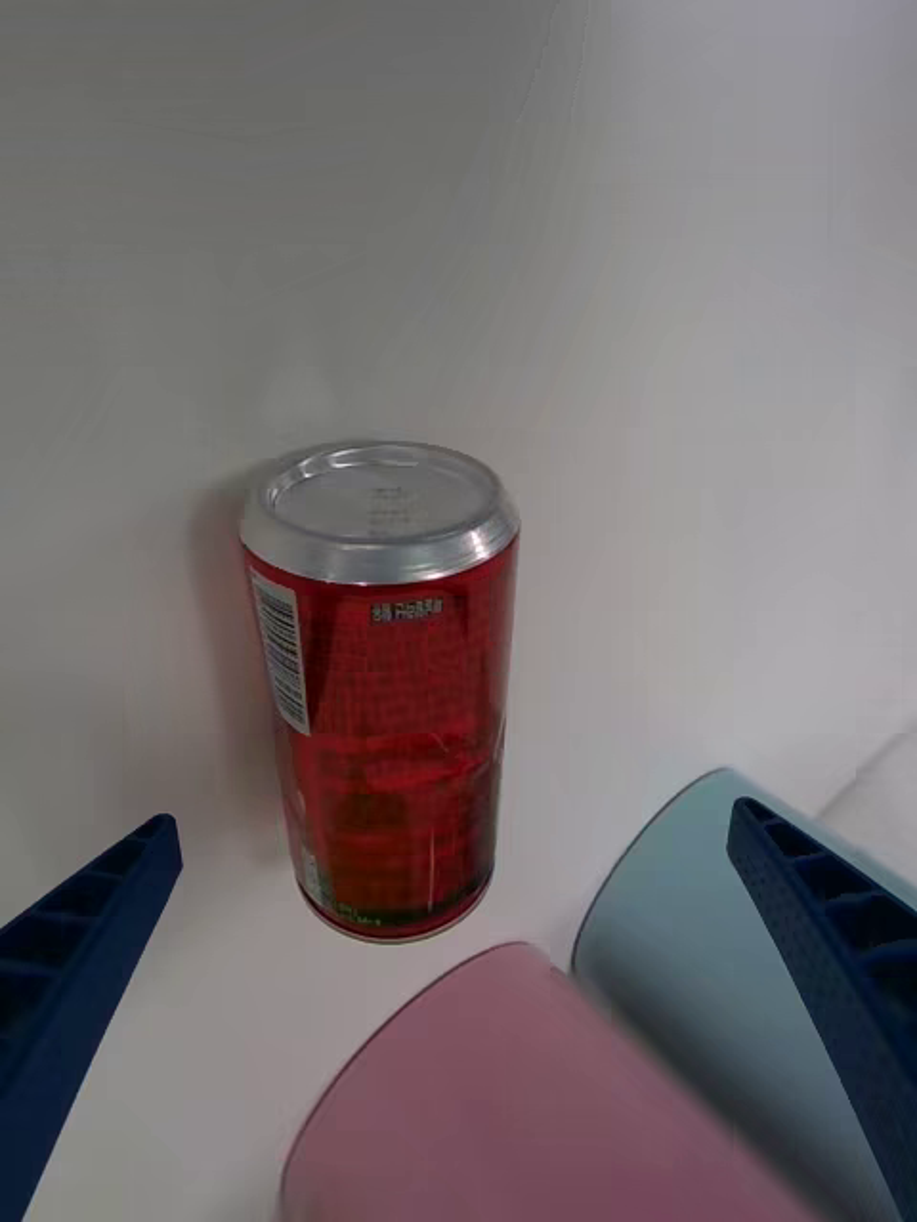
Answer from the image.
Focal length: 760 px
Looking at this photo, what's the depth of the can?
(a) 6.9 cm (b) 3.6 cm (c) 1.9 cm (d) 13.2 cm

d

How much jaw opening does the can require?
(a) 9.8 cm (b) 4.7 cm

b

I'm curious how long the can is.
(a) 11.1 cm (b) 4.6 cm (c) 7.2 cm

a

